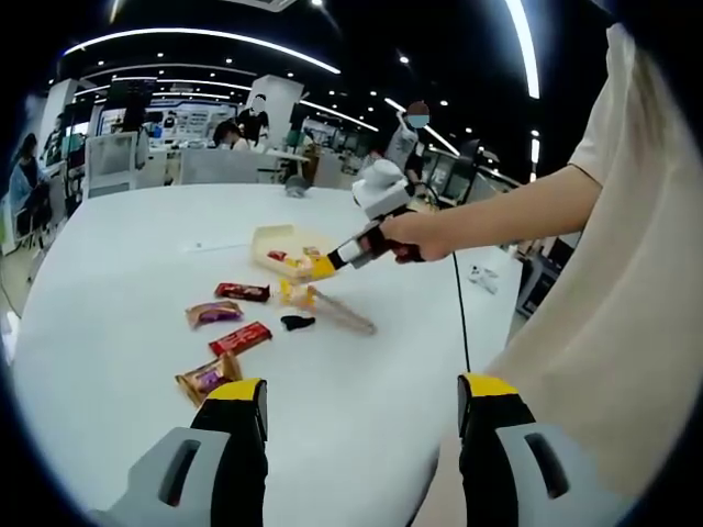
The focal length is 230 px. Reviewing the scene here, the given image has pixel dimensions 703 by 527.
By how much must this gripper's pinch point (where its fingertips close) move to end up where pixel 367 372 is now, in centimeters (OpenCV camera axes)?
(1.7, 9.2, 18.2)

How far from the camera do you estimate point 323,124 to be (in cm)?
474.9

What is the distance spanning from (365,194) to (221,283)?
27.6 cm

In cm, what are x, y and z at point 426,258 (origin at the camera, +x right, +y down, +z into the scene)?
(9.5, -1.8, 30.8)

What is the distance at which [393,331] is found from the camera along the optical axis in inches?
15.90

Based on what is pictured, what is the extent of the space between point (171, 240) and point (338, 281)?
15.99 inches

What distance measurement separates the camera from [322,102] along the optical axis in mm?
4504

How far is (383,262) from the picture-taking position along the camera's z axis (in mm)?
642

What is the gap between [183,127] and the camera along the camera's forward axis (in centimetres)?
350.6

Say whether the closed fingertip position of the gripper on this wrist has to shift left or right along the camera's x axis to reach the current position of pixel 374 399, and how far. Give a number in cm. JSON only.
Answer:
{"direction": "right", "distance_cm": 2.4}

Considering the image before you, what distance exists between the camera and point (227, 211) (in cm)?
64.0

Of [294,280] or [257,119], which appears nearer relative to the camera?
[294,280]

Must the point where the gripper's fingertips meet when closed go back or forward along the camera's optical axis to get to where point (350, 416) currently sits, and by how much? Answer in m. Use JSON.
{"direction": "forward", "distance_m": 0.114}

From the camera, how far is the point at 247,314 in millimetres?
326

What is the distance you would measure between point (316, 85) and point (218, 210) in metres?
5.57

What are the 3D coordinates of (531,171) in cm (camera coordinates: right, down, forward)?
(414.4, -237.8, 402.3)

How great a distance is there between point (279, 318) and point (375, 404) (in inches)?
7.48

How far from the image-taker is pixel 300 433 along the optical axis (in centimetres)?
20.1

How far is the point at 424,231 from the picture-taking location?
28.5 cm

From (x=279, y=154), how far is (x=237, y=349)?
10.570ft

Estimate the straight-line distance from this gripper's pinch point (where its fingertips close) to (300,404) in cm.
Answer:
16.2

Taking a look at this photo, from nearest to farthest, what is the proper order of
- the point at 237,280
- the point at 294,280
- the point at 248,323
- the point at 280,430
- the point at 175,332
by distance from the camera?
the point at 280,430 < the point at 175,332 < the point at 248,323 < the point at 237,280 < the point at 294,280

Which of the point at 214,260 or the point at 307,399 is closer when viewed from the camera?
the point at 307,399

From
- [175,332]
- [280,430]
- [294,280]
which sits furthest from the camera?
[294,280]

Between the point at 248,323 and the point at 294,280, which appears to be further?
the point at 294,280

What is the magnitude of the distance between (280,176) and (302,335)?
13.167 ft

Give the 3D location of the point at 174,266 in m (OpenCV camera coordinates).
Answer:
(-0.352, -0.010, 0.347)
